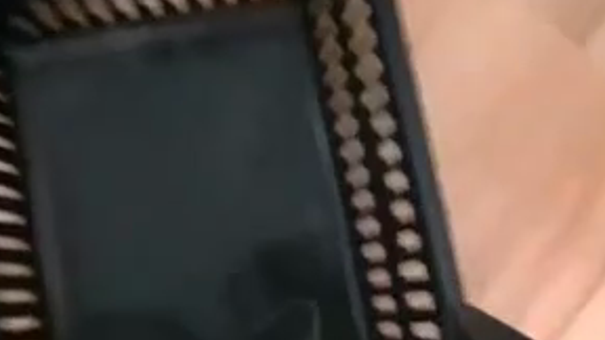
The camera sees the point at (177, 160) at a depth of 20 cm.
The camera sees the point at (589, 126) at a depth of 21 cm.
The camera sees the point at (284, 198) at a depth of 19 cm.
The camera sees the point at (490, 307) at a depth of 19 cm.
The camera sees the point at (198, 152) at a depth of 20 cm.
The camera sees the point at (517, 137) at a depth of 20 cm.
The point at (49, 68) sits 20 cm from the camera.
The straight-line distance between the point at (177, 160) and the point at (589, 126) is 12 cm.
